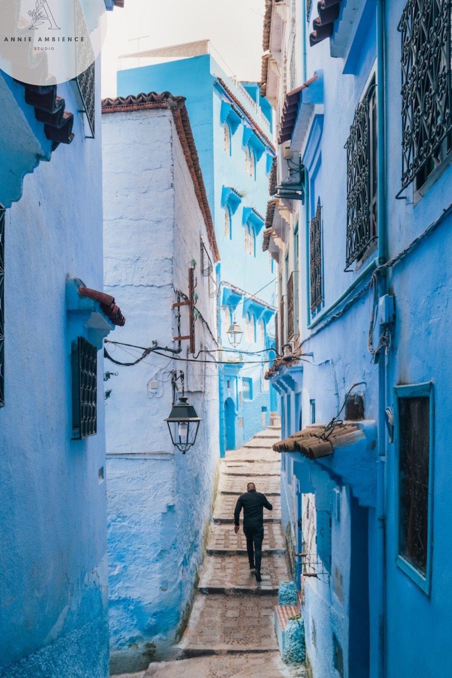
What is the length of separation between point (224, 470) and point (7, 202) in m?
18.6

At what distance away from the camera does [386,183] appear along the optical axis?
468cm

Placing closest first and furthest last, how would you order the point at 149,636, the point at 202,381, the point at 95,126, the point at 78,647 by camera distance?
1. the point at 78,647
2. the point at 95,126
3. the point at 149,636
4. the point at 202,381

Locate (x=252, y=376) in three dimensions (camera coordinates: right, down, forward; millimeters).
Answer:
(1122, 1562, 29529)

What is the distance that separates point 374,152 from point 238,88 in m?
20.7

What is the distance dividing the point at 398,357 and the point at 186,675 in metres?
6.29

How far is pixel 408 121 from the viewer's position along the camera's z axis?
4.04 metres

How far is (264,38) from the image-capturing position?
14581 millimetres

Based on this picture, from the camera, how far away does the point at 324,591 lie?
23.6 feet

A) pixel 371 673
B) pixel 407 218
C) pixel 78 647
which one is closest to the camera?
pixel 407 218

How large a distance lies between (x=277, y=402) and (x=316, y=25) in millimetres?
30142

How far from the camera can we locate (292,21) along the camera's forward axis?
12.1 meters

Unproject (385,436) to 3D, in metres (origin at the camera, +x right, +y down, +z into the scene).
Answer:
(1.08, 0.66, 4.76)

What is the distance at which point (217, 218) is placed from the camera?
22.2 metres

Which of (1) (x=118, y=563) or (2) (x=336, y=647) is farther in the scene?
(1) (x=118, y=563)

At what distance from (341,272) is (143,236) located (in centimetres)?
443

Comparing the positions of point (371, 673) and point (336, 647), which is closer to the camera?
point (371, 673)

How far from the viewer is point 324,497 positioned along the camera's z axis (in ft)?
22.0

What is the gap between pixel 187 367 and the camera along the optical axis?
1172cm

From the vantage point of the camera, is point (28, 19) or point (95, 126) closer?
point (28, 19)

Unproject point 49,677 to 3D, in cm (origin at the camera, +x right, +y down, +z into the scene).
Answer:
(-128, 245, 505)

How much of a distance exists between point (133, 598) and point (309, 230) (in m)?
5.75

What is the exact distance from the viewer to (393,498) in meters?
4.49
